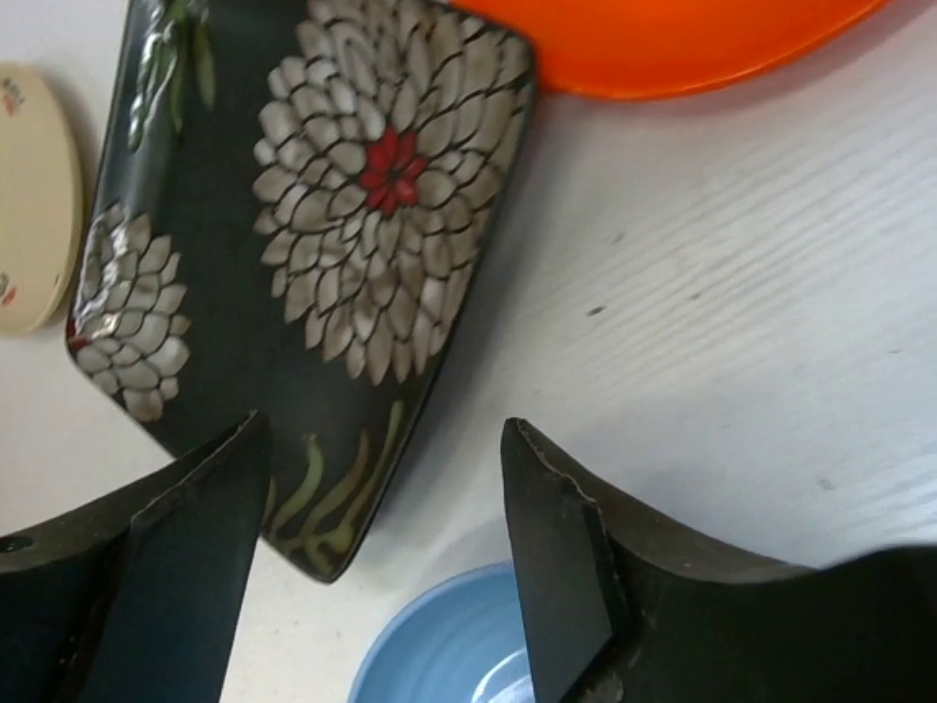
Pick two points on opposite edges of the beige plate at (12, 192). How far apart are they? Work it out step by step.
Physical size ≈ 14.9 cm
Opposite edges: (13, 64), (13, 334)
Apparent size = 334 - 64 = 270 px
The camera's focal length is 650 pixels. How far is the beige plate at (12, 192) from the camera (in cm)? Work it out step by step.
Distance from the camera = focal length × physical size / apparent size = 650 × 14.9 / 270 = 35.9 cm
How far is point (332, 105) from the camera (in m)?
0.222
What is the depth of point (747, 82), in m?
0.163
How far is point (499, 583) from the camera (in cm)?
19.0
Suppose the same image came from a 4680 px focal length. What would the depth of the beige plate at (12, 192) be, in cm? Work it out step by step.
Distance from the camera = focal length × physical size / apparent size = 4680 × 14.9 / 270 = 258.3 cm
